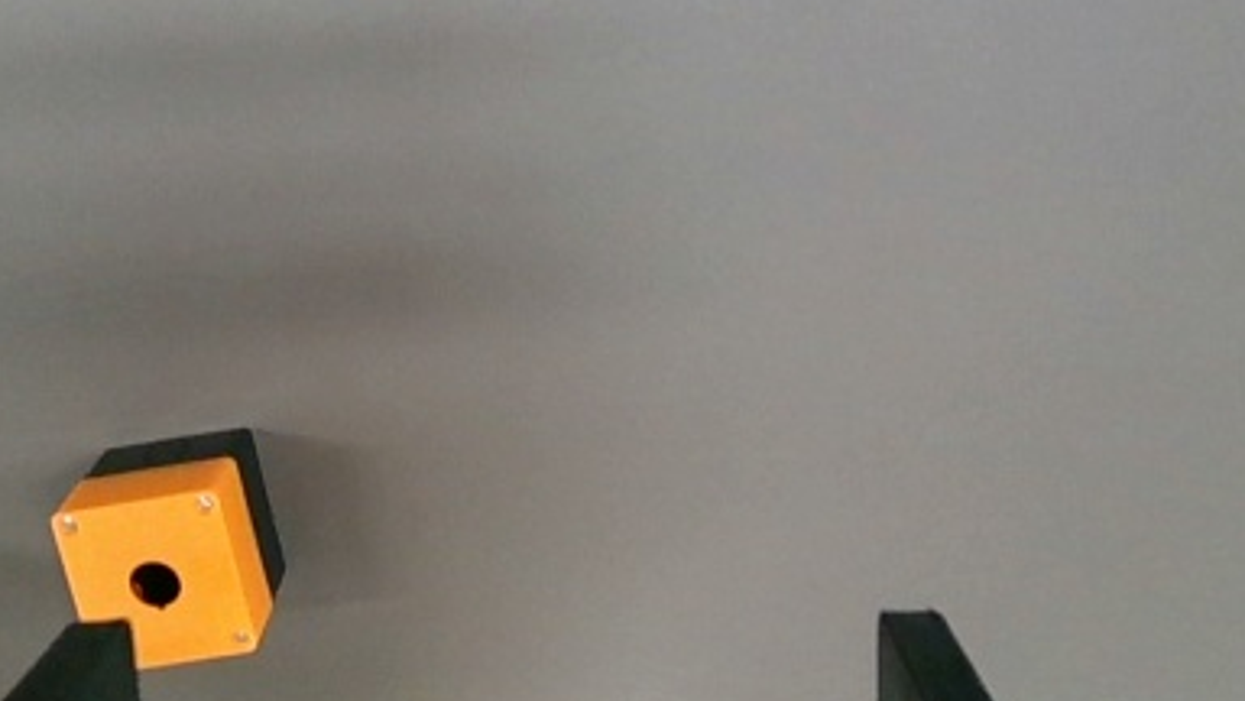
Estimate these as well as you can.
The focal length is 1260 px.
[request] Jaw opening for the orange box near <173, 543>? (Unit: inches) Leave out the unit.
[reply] 3.5
